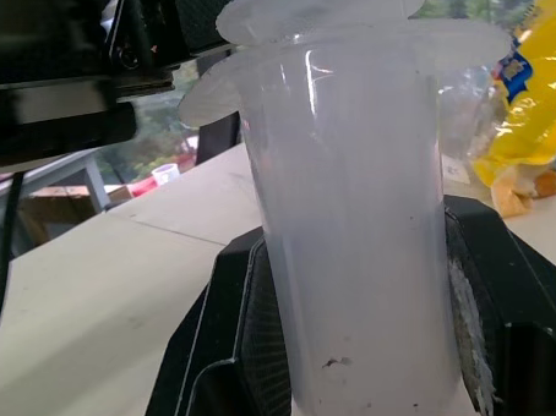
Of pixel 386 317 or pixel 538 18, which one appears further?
pixel 538 18

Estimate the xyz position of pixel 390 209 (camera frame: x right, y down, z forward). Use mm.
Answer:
(17, 0, 74)

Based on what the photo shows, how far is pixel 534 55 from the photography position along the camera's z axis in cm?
34.5

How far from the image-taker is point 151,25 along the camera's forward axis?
0.113 meters

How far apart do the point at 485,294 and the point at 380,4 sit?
0.153 feet

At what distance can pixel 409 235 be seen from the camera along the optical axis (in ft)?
0.248

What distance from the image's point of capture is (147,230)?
539 millimetres

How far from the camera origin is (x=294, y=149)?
3.00 inches

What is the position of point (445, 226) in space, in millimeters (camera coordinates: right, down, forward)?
(29, 3, 81)

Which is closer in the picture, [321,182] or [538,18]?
[321,182]

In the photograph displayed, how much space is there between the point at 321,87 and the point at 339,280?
0.030 metres

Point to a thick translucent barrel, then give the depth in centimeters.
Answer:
(355, 235), 7.5 centimeters

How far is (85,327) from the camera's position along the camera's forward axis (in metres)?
0.363

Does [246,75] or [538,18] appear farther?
[538,18]

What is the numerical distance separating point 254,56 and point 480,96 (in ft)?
1.141

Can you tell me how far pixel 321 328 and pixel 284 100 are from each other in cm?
3.7

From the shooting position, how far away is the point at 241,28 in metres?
0.078

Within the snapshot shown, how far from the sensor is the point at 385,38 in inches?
2.81
